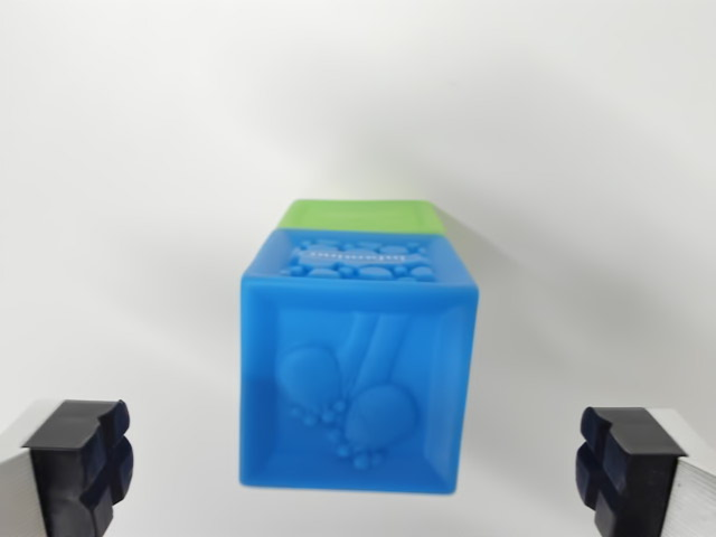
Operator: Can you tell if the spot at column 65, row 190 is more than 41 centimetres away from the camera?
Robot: no
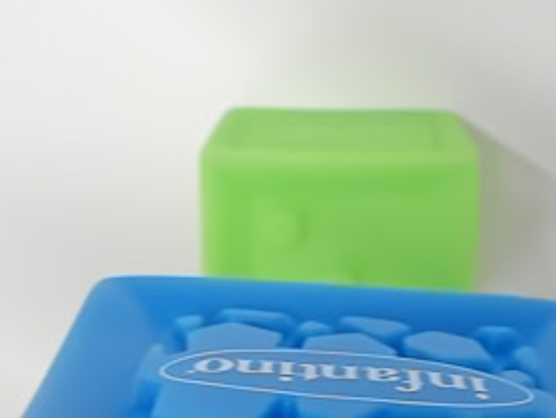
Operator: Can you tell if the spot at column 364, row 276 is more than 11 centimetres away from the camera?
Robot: yes
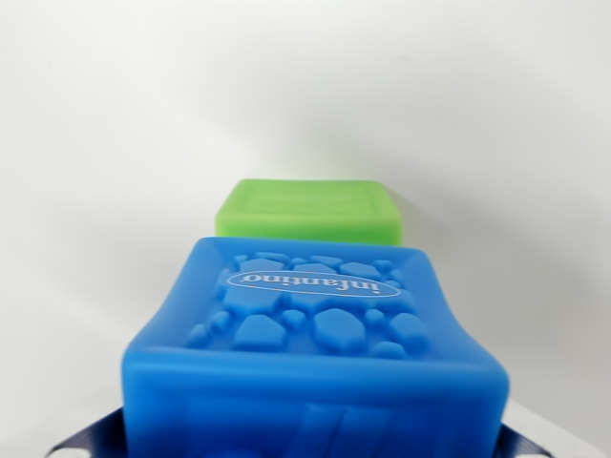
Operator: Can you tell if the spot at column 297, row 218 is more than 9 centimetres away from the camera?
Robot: yes
